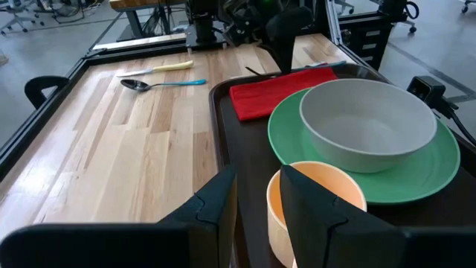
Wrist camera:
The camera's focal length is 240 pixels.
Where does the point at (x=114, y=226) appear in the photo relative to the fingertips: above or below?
below
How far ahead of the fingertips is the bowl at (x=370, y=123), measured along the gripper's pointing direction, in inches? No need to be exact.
11 inches
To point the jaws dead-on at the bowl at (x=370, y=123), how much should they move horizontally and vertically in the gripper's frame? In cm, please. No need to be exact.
20 centimeters right and 6 centimeters down
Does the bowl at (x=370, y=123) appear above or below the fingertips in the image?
above
